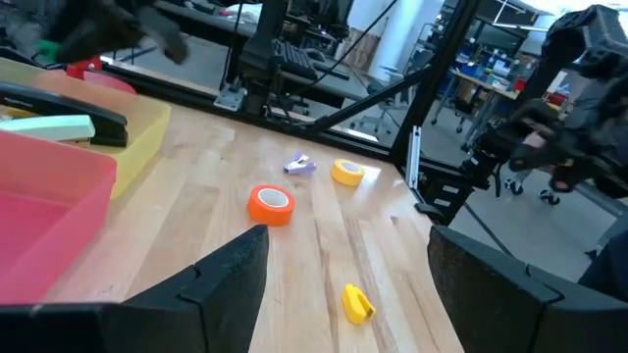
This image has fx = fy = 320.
### How far past the fingertips, in the pointing direction, is the pale green stapler @ column 50, row 127?
25.2 cm.

### What's the horizontal offset of the pale green stapler @ column 50, row 127 from the tool tip in this view?
Left: 30.8 cm.

